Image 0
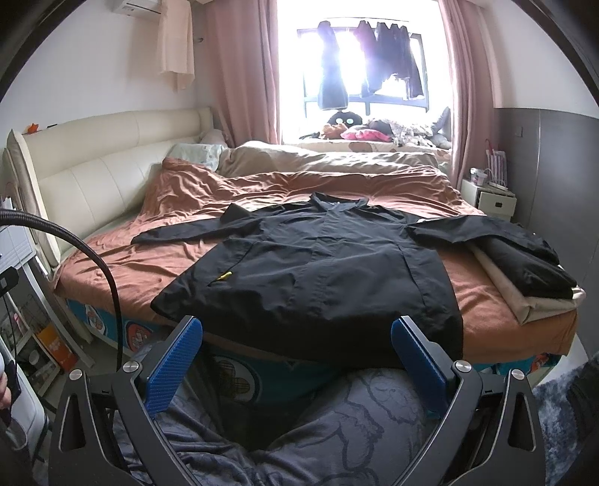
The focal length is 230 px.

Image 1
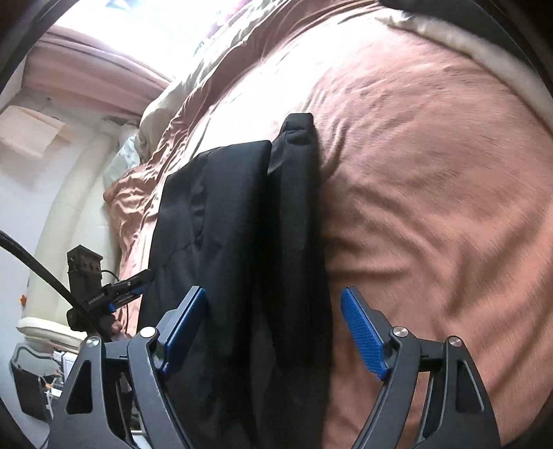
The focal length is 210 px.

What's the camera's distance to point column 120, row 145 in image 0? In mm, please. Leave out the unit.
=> 927
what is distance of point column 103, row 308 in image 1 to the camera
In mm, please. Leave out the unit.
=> 159
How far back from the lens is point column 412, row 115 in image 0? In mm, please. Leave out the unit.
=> 1917
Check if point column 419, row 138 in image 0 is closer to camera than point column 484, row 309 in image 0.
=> no
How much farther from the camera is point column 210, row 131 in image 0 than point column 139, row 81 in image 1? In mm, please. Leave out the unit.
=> 740
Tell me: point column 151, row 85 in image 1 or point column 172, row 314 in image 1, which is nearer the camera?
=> point column 172, row 314 in image 1
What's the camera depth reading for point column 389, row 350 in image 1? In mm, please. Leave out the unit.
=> 62
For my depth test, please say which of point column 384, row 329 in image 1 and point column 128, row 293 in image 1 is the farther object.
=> point column 128, row 293 in image 1
